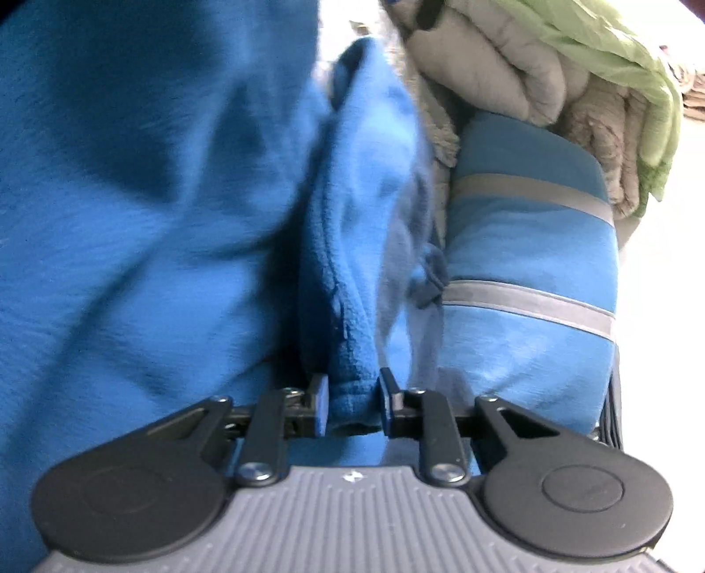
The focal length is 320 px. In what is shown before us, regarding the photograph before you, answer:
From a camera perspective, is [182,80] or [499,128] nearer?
[182,80]

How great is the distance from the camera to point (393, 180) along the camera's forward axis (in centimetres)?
22.7

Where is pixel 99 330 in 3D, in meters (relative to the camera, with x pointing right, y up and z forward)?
(-0.085, -0.011, 0.088)

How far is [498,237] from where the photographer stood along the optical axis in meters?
0.457

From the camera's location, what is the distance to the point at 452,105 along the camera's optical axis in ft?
1.765

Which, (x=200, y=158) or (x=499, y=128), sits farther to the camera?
(x=499, y=128)

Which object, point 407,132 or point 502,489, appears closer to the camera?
point 502,489

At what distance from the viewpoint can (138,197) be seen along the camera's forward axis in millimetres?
82

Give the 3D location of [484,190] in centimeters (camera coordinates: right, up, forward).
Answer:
(21.8, 17.3, 48.9)

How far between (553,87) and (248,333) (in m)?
0.610

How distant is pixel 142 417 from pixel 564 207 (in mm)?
578

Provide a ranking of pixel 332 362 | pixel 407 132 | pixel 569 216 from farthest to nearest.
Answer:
pixel 569 216 → pixel 407 132 → pixel 332 362

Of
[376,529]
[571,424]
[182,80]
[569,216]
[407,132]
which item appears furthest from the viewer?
[569,216]

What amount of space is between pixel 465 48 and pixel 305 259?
0.518m

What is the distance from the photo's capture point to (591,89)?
0.430 meters

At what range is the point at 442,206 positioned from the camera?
0.509 metres

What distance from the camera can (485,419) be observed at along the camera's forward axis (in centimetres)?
7.7

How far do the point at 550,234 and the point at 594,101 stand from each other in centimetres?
34.6

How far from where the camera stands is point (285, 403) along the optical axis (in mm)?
90

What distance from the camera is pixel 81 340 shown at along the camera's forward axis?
82mm

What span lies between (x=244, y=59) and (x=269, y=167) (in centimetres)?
6.4

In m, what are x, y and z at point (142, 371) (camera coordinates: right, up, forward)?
(-0.079, -0.028, 0.106)

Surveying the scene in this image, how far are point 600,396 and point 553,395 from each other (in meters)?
0.106
